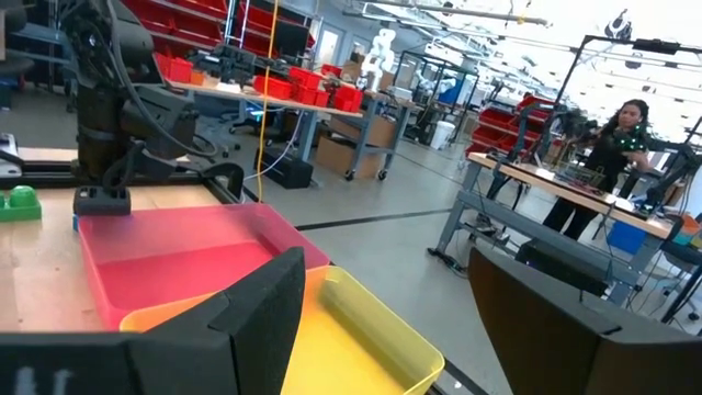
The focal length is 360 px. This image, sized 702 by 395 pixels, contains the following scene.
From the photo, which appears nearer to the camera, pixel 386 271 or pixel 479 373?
pixel 479 373

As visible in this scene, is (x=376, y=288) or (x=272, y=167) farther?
(x=272, y=167)

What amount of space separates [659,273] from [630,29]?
102.60 inches

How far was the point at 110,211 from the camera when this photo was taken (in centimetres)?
41.7

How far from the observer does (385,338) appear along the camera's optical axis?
40.9cm

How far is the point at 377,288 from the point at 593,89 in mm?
3044

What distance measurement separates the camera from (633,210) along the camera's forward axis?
201.8 centimetres

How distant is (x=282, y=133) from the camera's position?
3.93 m

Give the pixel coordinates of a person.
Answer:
[614,144]

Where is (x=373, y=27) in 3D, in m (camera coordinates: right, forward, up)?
(0.300, 5.034, 2.442)

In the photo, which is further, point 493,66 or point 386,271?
point 493,66

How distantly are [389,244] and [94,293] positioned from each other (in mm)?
2406

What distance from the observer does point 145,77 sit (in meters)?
0.41

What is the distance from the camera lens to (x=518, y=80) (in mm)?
4642

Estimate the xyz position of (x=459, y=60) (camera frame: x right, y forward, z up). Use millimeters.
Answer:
(1487, 4932, 1934)

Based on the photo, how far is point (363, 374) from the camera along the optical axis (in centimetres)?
39.0

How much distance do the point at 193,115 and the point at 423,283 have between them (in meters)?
2.10

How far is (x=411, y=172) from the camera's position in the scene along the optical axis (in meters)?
4.98
